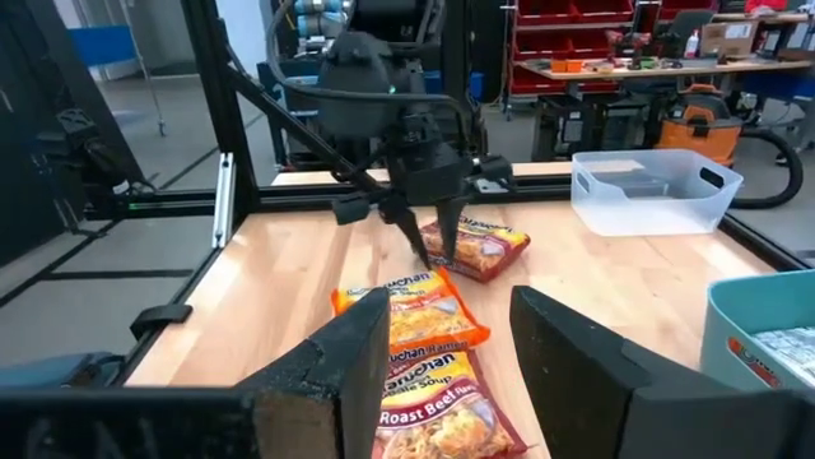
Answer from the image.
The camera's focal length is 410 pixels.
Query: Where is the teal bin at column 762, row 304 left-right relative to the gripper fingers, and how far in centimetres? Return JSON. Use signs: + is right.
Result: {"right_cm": 29.5}
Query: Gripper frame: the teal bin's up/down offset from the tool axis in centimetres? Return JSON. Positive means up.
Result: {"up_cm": -12.8}
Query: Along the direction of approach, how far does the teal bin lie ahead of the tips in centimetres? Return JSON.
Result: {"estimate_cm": 21.5}
